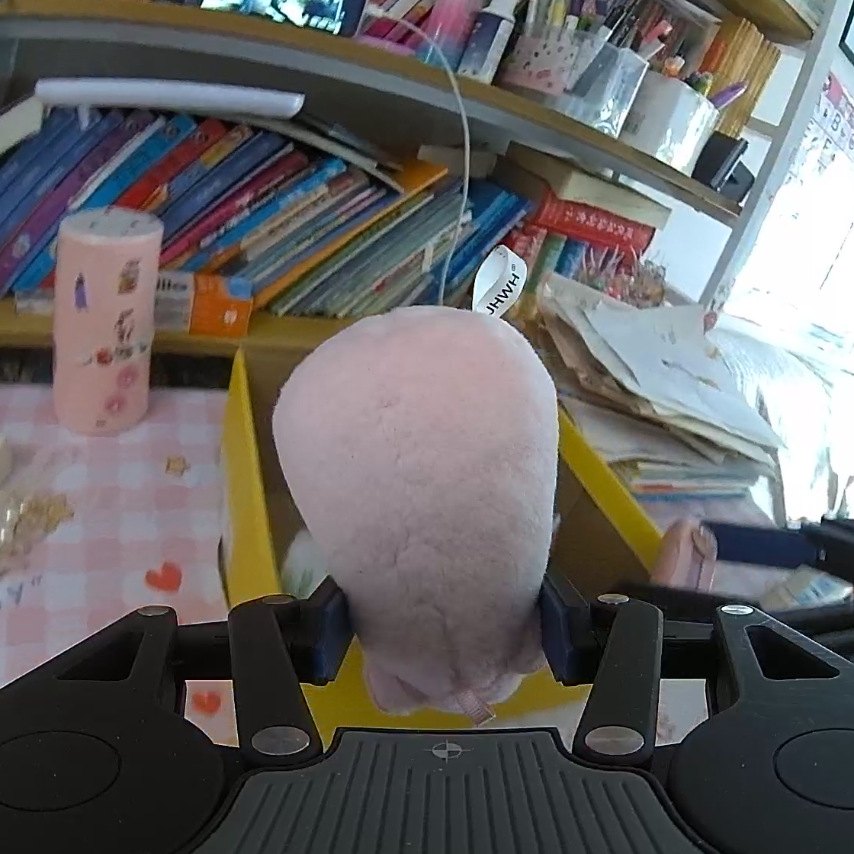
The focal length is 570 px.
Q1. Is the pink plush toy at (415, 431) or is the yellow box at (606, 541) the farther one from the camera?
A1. the yellow box

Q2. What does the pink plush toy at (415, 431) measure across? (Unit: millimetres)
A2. 57 mm

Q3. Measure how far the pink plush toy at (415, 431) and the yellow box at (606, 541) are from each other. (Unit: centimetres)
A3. 28.9 cm

